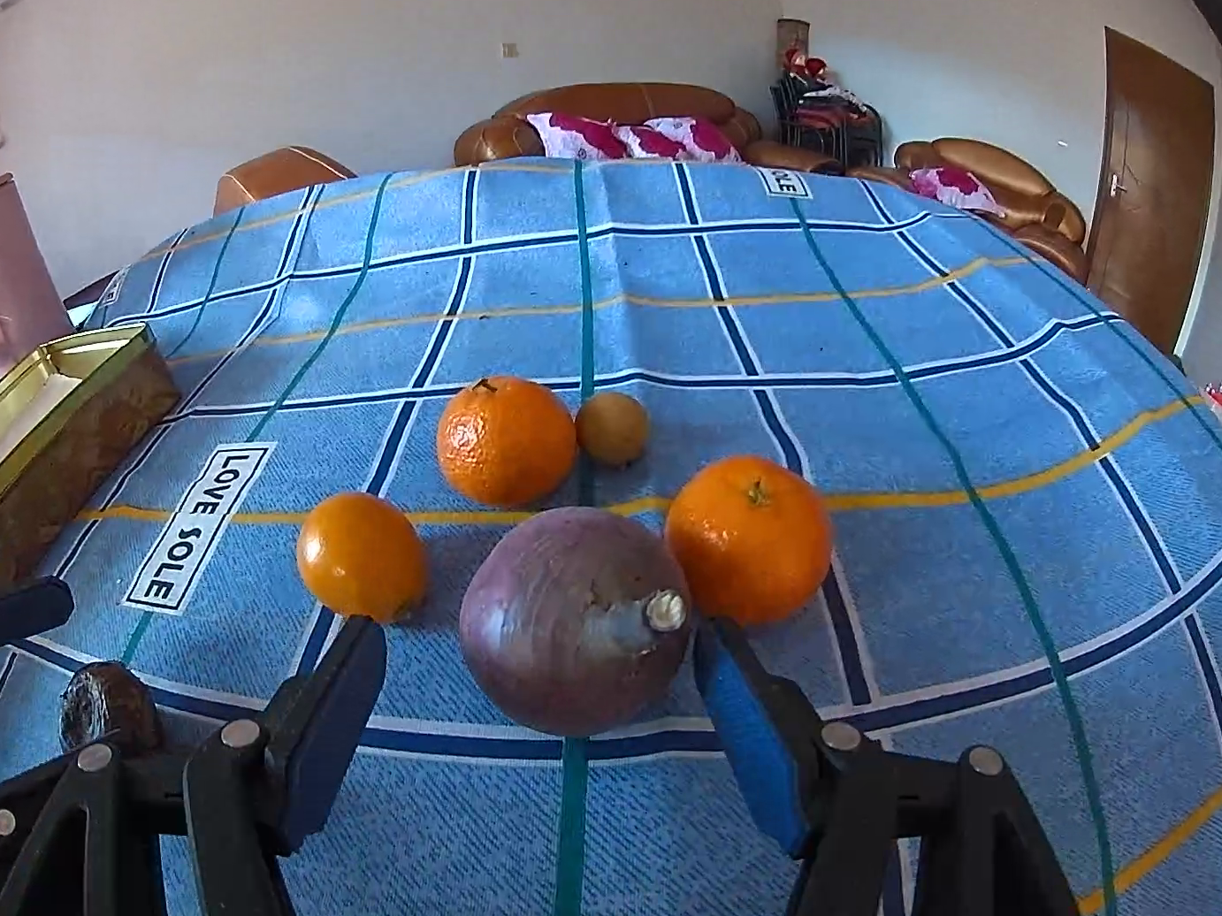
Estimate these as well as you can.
Question: which one is more distant the small yellow fruit at (613, 427) or the large purple fruit at (576, 619)
Answer: The small yellow fruit is farther.

Question: What's the minimum gripper opening that fits around the large purple fruit at (576, 619)?
Answer: About 4.7 cm.

Question: If I drew a straight line from the large purple fruit at (576, 619) to the small yellow fruit at (613, 427), how long would it be?
Answer: approx 9.2 cm

